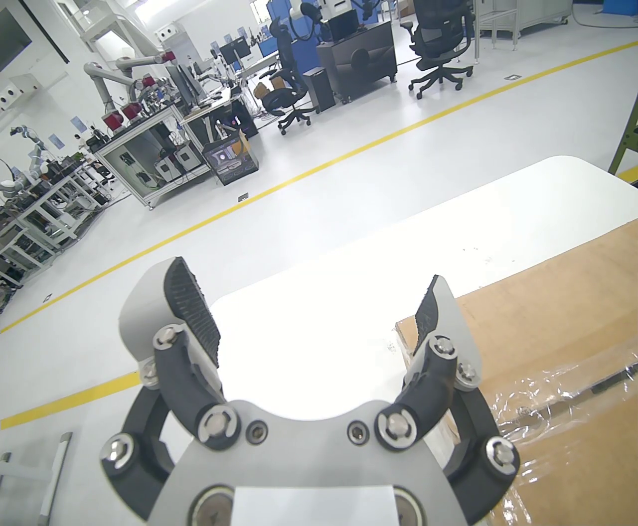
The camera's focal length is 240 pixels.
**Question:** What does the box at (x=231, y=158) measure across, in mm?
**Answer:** 499 millimeters.

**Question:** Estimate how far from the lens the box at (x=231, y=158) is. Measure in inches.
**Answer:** 102.7 inches.

